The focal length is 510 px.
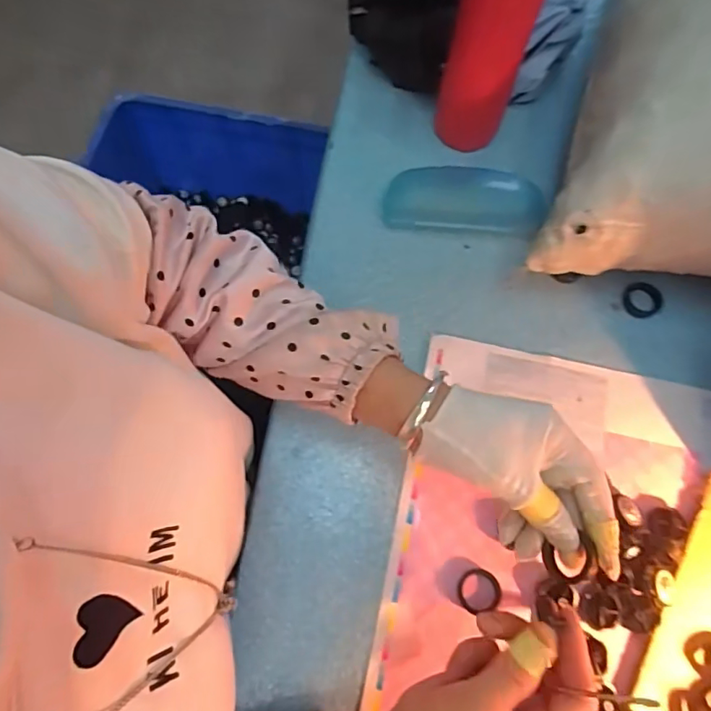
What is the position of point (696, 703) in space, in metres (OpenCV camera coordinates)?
(0.243, 0.248, 0.363)

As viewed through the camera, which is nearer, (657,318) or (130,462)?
(130,462)

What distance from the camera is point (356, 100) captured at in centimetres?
55.1

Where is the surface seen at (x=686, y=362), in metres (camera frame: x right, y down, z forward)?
(0.296, 0.006, 0.457)

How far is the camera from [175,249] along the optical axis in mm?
337

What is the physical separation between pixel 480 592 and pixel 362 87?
0.515m

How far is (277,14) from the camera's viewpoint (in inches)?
62.38

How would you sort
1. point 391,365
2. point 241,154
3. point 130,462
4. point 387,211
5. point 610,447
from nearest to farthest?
point 130,462 → point 391,365 → point 610,447 → point 387,211 → point 241,154

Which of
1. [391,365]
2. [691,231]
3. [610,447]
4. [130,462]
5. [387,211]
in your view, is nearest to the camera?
[130,462]

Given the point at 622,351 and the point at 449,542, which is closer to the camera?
the point at 449,542

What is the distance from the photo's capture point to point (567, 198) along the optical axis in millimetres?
413

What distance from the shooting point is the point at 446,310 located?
0.477 metres

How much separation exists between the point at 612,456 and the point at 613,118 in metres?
0.274

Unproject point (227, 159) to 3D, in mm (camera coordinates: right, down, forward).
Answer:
(-283, -435, 1130)

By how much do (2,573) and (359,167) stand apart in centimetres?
46.2

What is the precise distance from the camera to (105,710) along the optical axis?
0.212 m

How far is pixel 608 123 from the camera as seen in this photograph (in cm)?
40.2

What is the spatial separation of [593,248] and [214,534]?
13.78 inches

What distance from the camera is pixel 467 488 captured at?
0.420 meters

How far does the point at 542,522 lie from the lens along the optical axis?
0.313 m

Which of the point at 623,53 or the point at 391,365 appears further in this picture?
the point at 623,53

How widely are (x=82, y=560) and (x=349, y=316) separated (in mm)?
205

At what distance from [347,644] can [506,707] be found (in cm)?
14.1
